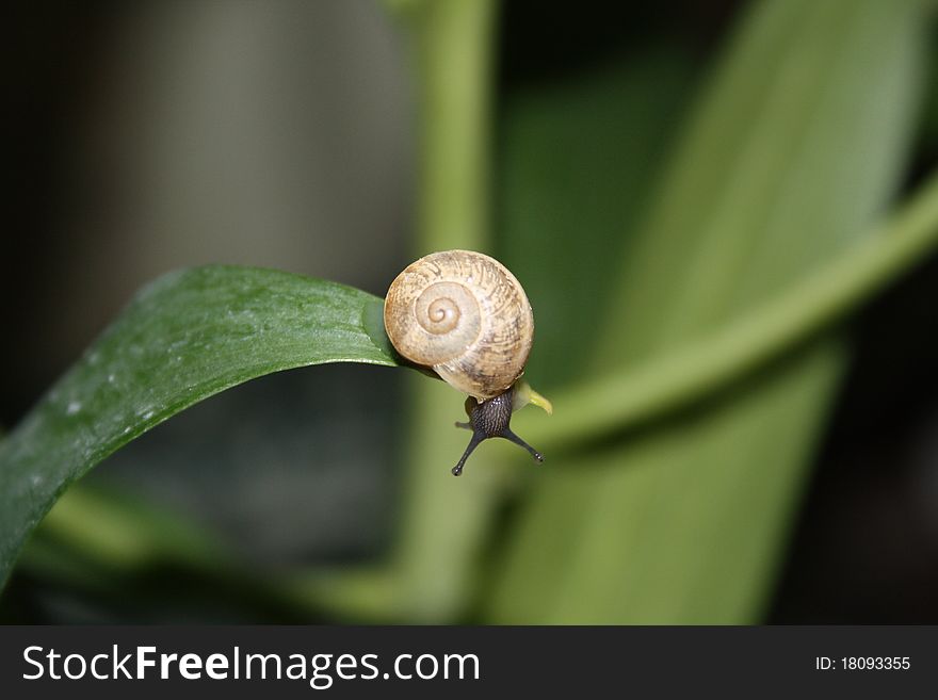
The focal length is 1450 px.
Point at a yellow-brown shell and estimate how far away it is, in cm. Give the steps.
Position in the image: (462, 321)
Endpoints: (402, 272), (523, 370)
Span in pixels = sqrt((523 - 402)^2 + (370 - 272)^2) = 156 px
Real span ≈ 1.5 cm
Depth = focal length * real span / span in pixels = 1450 * 1.5 / 156 = 13.9 cm
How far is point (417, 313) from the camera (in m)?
0.138
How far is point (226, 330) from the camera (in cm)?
11.9
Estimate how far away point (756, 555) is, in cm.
19.8
